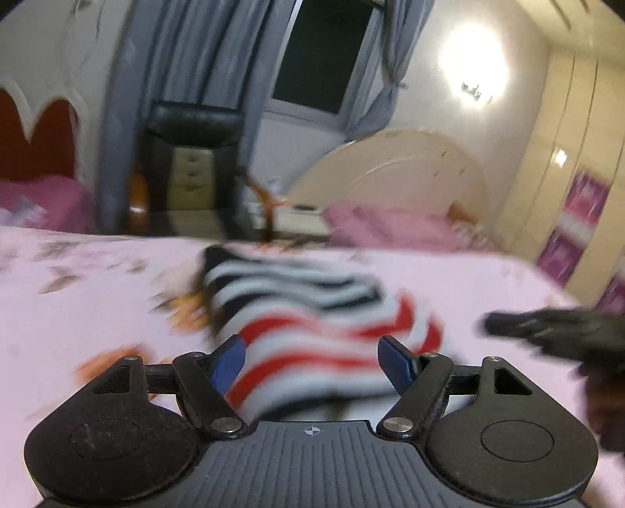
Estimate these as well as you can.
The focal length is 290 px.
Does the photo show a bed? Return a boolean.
True

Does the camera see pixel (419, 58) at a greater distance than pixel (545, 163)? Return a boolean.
False

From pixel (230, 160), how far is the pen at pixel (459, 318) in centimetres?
No pen visible.

